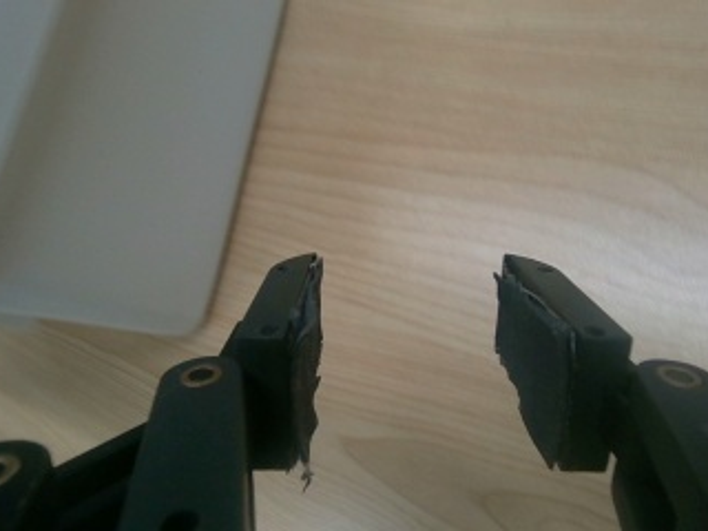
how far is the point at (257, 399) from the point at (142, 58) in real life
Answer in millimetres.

170 mm

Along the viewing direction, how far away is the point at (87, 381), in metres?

0.272 m

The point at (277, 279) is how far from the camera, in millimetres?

93 mm

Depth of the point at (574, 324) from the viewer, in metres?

0.074 m

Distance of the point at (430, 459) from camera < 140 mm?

No

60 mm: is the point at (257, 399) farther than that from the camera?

Yes

